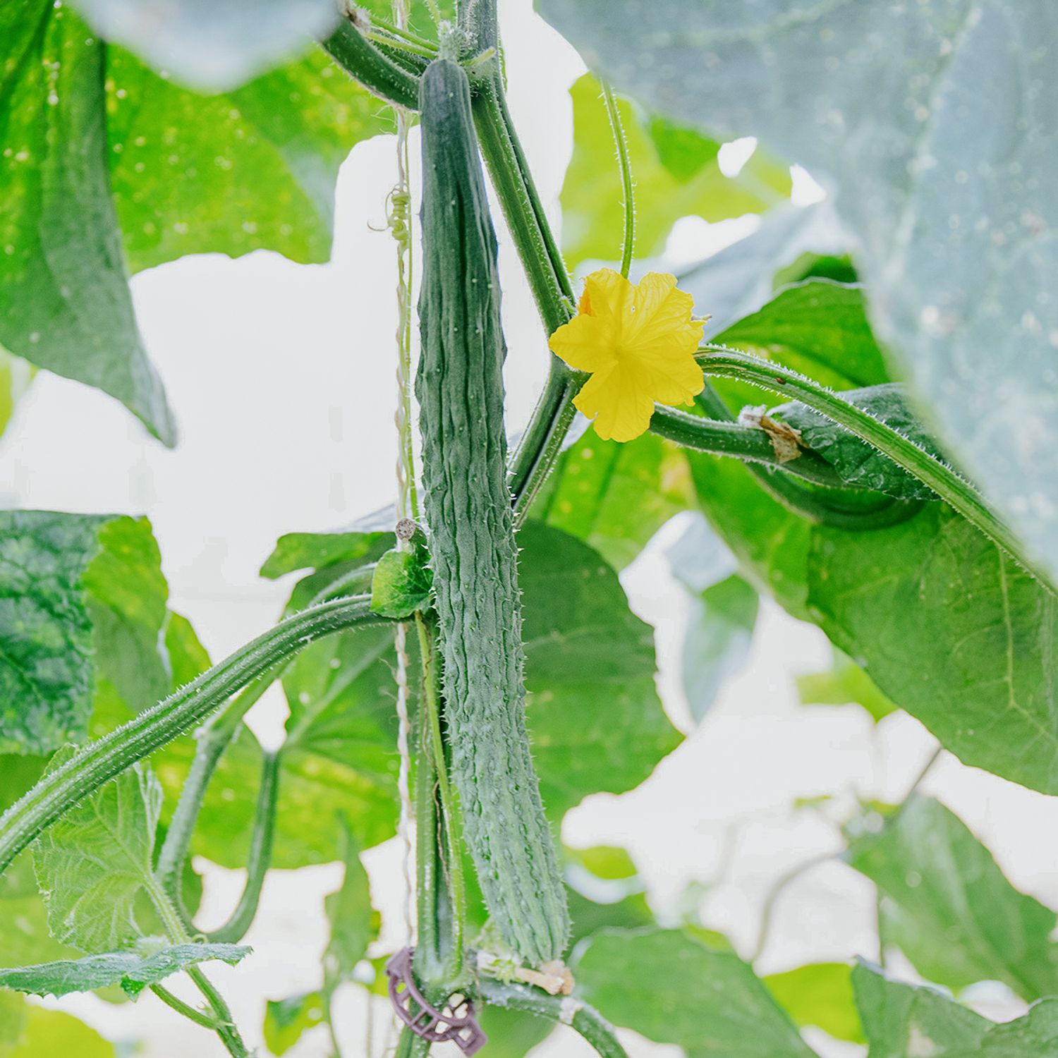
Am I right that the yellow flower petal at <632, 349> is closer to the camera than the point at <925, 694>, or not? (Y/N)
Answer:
Y
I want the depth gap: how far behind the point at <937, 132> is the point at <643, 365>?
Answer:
15.4cm
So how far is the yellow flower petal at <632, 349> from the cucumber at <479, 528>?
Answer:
7.6cm
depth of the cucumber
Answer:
46.5cm
